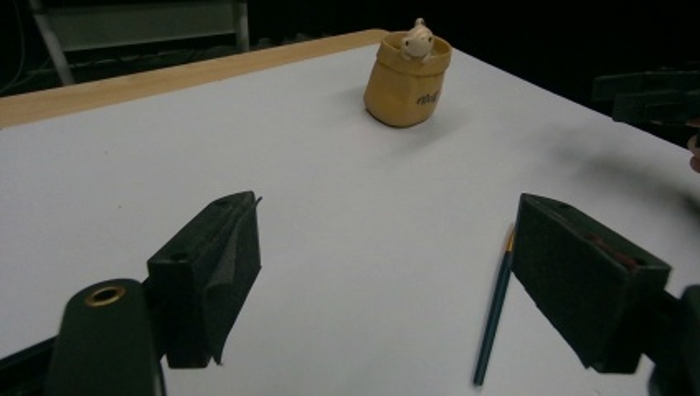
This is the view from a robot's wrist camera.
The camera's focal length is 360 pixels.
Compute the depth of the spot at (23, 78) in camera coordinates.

About 146.5 cm.

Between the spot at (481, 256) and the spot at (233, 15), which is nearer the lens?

The spot at (481, 256).

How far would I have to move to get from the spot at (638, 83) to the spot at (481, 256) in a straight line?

About 23.8 cm.

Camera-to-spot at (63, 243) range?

About 23.1 cm.

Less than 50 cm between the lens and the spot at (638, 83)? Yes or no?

Yes.

